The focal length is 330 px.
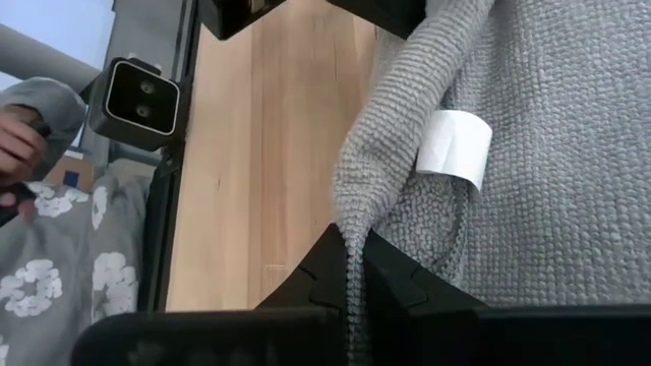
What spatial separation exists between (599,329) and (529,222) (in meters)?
0.058

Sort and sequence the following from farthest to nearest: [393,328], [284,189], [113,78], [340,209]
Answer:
[113,78]
[284,189]
[340,209]
[393,328]

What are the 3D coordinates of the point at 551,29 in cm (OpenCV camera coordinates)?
(6.9, -4.7, 9.9)

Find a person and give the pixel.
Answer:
[41,202]

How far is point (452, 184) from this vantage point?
0.331 feet

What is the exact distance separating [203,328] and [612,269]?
0.289 feet

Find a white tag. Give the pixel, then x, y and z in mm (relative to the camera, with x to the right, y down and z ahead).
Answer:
[456, 147], at (39, -11, 98)

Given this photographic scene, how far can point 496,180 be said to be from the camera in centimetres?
9.5

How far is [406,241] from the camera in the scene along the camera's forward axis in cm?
10.0

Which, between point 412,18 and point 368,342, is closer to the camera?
point 368,342

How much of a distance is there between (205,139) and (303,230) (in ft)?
0.356

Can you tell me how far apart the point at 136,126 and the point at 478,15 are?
0.193 metres

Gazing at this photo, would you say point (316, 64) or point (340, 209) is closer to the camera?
point (340, 209)

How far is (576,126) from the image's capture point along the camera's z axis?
0.088 metres

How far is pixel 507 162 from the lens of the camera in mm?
95

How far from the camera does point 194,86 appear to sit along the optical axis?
0.804 ft

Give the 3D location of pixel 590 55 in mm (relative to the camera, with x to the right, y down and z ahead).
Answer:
(74, -36, 91)

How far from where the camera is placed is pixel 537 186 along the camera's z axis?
0.288ft

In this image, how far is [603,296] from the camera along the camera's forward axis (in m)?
0.074
